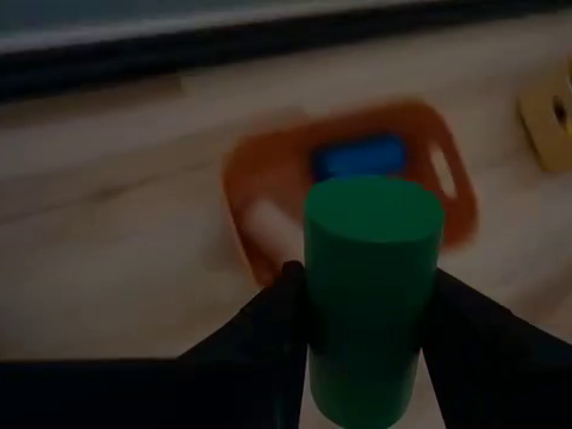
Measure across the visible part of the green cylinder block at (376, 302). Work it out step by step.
Real size ≈ 2.7 cm
Opposite edges: (310, 302), (428, 302)
Size in the image = 428 − 310 = 118 px
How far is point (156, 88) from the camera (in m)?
0.25
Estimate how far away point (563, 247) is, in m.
0.35
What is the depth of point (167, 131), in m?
0.25
